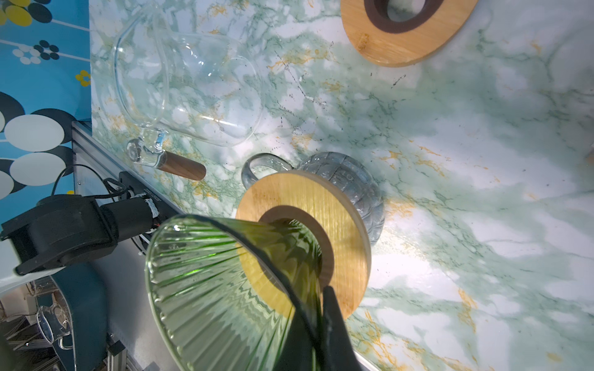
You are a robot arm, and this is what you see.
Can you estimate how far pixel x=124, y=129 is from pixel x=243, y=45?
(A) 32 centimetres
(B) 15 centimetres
A
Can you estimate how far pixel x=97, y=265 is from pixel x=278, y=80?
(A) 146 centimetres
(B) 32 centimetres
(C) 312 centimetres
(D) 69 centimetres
D
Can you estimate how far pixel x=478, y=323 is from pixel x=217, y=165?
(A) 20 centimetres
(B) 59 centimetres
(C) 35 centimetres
C
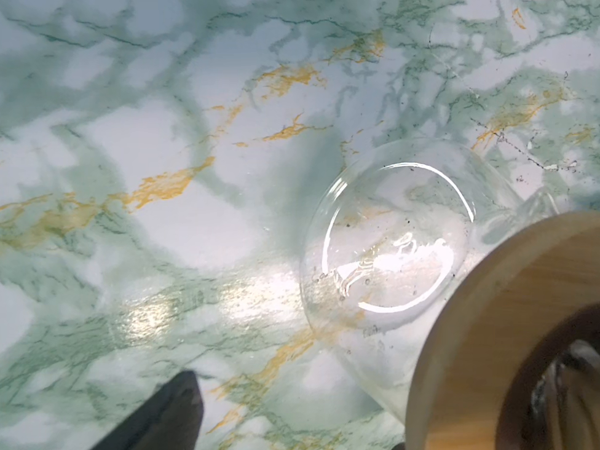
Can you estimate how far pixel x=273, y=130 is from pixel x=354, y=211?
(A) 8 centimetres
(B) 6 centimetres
B
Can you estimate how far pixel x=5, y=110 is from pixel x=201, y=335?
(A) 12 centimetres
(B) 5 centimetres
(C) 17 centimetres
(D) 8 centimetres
A
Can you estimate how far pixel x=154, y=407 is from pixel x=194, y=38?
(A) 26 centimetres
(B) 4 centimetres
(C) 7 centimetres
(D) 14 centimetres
D
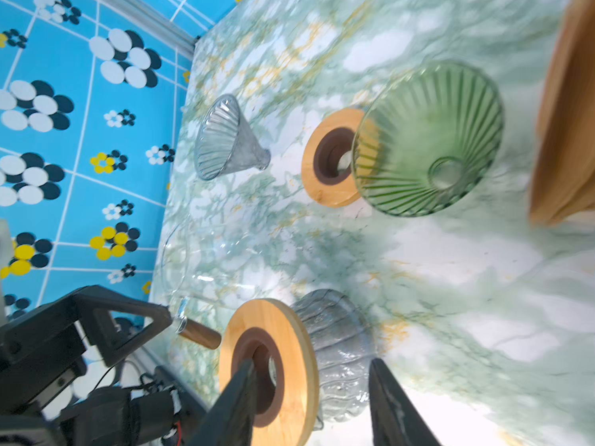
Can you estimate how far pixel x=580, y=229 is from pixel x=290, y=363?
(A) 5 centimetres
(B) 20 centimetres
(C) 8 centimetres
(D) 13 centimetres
B
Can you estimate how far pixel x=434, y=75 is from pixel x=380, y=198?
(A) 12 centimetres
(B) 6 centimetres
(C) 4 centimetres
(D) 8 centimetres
D
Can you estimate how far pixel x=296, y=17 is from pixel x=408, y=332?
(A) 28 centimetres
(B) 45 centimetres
B
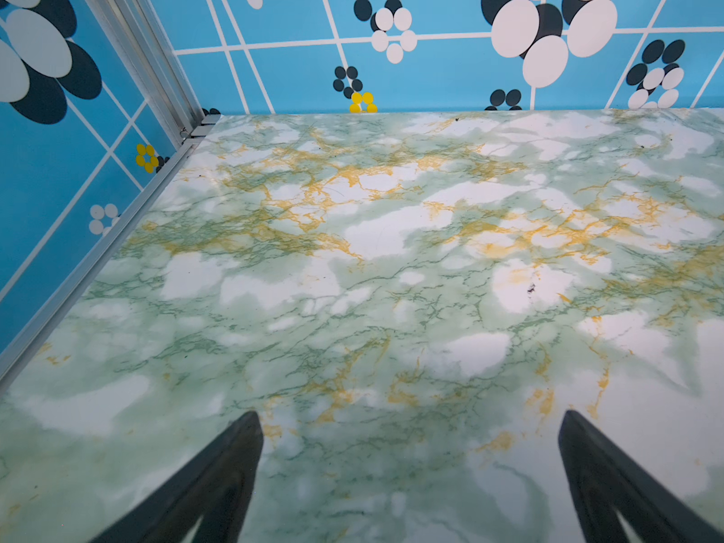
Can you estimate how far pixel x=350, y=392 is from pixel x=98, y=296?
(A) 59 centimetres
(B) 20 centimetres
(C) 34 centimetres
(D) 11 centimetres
B
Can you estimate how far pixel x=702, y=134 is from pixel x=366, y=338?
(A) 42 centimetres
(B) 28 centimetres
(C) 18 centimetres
A
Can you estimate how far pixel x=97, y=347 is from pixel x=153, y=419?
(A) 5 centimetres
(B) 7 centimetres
B
